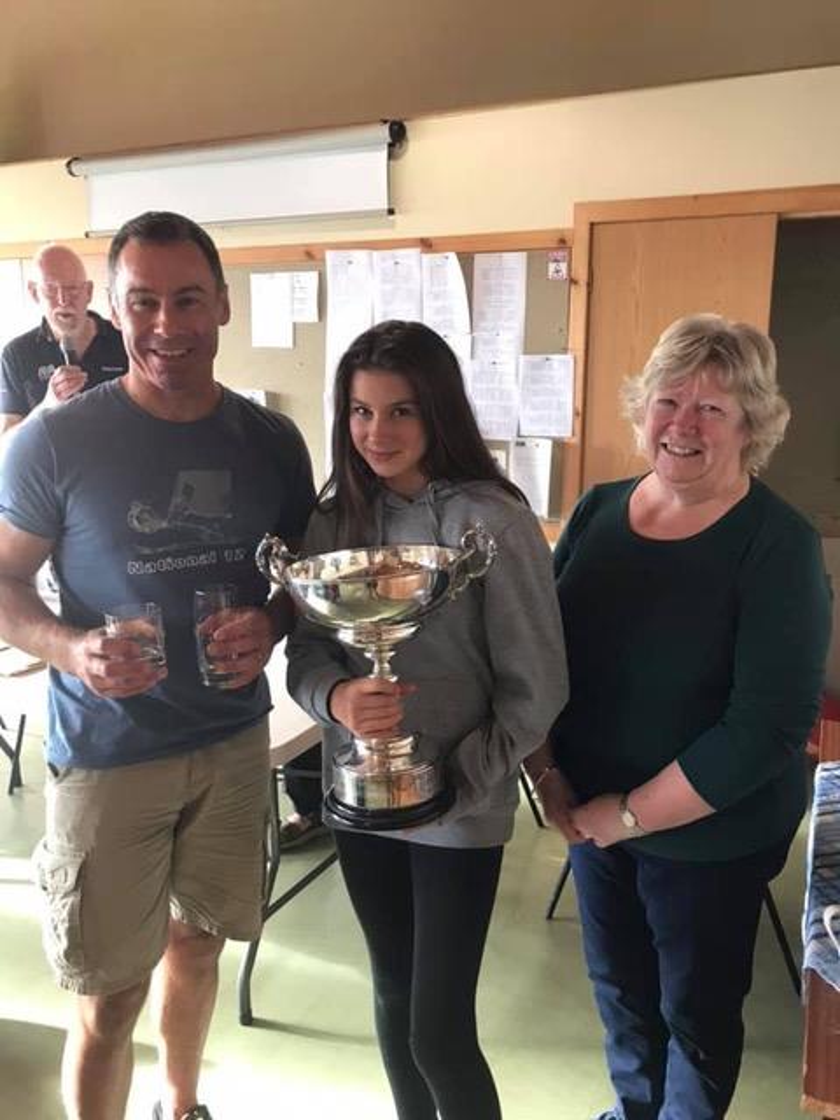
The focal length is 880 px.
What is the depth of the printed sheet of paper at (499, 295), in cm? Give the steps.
Opposite edges: (498, 253), (498, 343)
Physical size ≈ 34.5 cm
Apparent size = 343 - 253 = 90 px
Depth = focal length × physical size / apparent size = 880 × 34.5 / 90 = 337.3 cm
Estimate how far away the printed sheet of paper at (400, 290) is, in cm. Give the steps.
Opposite edges: (397, 249), (397, 320)
Physical size ≈ 28.1 cm
Apparent size = 320 - 249 = 71 px
Depth = focal length × physical size / apparent size = 880 × 28.1 / 71 = 348.3 cm
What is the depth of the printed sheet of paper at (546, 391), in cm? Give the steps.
Opposite edges: (547, 354), (545, 439)
Physical size ≈ 32.1 cm
Apparent size = √((547 - 545)² + (439 - 354)²) = 85 px
Depth = focal length × physical size / apparent size = 880 × 32.1 / 85 = 332.3 cm
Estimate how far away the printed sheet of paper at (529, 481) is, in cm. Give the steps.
Opposite edges: (543, 439), (539, 517)
Physical size ≈ 30.4 cm
Apparent size = √((543 - 539)² + (517 - 439)²) = 78 px
Depth = focal length × physical size / apparent size = 880 × 30.4 / 78 = 343.0 cm
